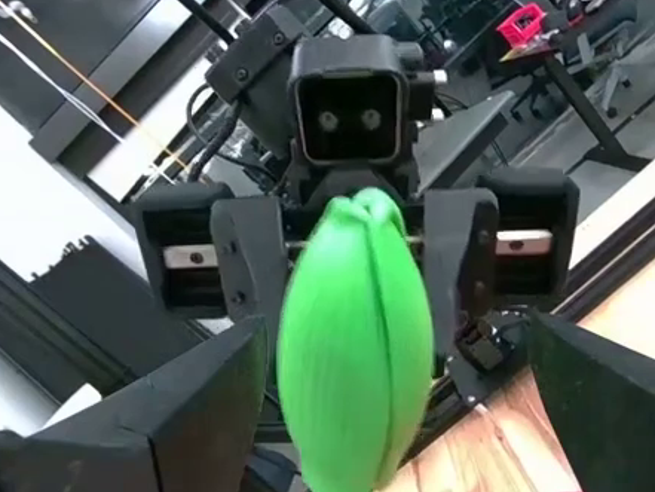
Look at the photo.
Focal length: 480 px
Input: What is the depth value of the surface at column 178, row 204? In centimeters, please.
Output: 19.1
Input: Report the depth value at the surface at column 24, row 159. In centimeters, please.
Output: 330.1
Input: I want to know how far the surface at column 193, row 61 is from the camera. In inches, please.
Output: 128.1
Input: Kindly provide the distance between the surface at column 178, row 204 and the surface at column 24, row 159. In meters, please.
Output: 3.710
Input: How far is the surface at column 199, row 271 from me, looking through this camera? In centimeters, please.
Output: 20.2
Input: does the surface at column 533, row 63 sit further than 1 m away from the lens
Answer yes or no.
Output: Yes.
